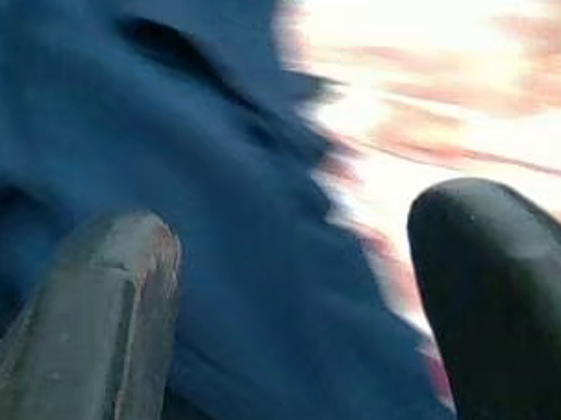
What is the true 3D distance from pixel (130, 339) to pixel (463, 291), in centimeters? 4.0 centimeters
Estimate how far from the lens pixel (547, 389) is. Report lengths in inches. 2.7 inches
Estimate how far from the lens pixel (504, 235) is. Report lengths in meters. 0.082 meters
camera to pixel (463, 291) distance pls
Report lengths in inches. 3.4 inches
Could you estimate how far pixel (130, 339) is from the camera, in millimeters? 65 millimeters
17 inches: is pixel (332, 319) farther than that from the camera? no
